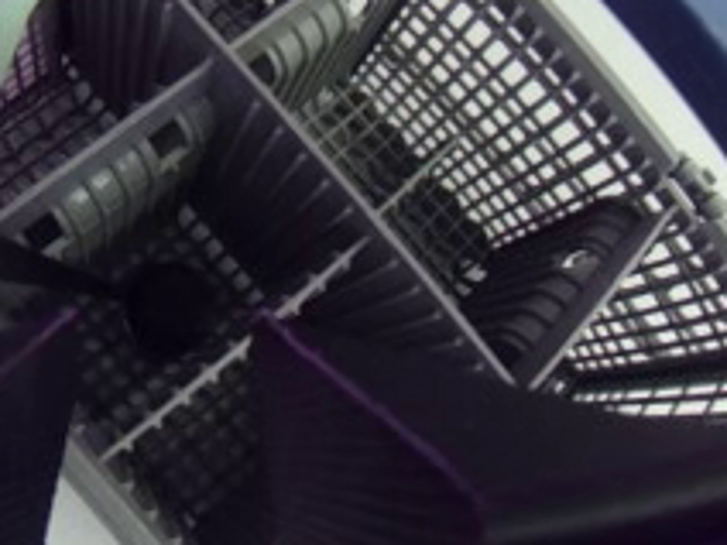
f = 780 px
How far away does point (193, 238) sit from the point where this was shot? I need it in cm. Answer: 25.1 cm.
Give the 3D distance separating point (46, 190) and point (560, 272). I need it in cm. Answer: 13.0 cm.
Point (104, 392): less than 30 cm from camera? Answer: Yes.
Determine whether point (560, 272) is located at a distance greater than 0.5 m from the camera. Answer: No.
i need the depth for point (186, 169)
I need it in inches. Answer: 7.7 in.
